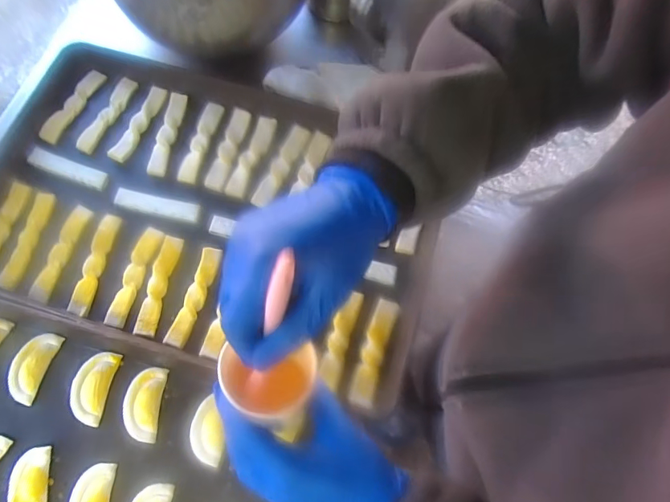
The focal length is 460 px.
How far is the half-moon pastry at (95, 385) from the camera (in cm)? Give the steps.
Endpoints: (108, 352), (83, 424)
Physical size ≈ 9.1 cm
Size in the image = √((108 - 83)² + (424 - 352)²) = 76 px
Distance = focal length × physical size / size in the image = 460 × 9.1 / 76 = 55.1 cm
